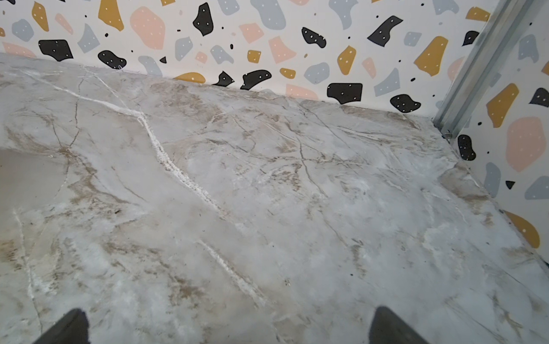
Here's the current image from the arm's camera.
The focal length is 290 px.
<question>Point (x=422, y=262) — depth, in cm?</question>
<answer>27.0 cm.</answer>
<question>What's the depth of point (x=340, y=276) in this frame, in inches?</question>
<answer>9.5 in.</answer>
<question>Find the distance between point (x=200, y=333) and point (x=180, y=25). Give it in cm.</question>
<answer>41.1 cm.</answer>
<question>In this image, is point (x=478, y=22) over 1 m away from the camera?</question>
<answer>No.</answer>
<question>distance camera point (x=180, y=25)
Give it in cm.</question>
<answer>43.0 cm.</answer>
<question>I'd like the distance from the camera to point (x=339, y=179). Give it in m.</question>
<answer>0.330 m.</answer>
